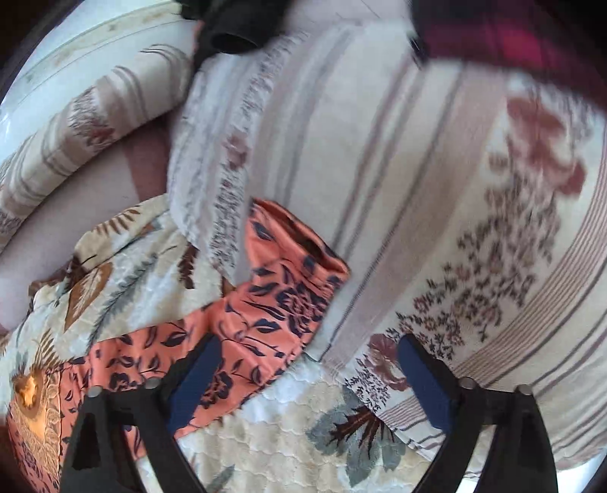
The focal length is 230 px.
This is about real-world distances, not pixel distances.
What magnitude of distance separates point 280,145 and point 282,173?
0.087 feet

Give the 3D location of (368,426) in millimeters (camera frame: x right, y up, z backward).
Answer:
(65, -168, -197)

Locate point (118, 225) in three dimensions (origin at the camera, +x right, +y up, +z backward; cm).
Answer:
(-37.9, 8.3, -34.7)

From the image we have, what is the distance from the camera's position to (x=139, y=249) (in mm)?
348

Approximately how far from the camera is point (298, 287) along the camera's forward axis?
20.6 centimetres

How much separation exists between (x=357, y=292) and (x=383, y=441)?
169 mm

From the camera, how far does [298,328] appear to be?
0.744 feet

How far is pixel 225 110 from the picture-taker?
227mm

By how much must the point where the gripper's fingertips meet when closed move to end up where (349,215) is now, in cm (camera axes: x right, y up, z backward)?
(2.9, 7.3, -3.2)

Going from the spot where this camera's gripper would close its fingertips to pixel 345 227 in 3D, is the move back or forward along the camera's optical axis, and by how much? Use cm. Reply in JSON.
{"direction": "forward", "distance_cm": 3.8}

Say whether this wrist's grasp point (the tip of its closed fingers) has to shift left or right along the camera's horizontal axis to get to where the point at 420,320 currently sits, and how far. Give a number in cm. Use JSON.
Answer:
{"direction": "right", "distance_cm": 7.7}

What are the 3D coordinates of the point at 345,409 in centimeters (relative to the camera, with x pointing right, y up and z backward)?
(4.0, -15.1, -21.1)

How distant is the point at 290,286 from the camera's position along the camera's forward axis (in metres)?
0.21

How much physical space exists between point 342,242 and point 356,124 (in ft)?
0.29

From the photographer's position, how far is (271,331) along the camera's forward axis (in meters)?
0.24

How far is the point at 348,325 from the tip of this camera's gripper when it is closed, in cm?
7.6

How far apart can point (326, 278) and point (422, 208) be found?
0.289 ft

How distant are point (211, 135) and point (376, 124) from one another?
23.3 cm

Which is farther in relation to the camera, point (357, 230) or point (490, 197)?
point (357, 230)

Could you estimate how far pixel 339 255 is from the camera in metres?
0.18

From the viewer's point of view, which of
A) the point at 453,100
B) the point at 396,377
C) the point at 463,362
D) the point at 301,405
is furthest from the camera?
the point at 301,405

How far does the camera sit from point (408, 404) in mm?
168

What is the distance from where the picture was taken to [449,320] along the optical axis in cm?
12.8

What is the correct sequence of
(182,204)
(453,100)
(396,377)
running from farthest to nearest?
(182,204) → (396,377) → (453,100)

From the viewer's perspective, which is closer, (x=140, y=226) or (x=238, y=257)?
(x=238, y=257)

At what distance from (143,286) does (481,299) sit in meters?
0.40

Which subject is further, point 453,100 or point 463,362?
point 463,362
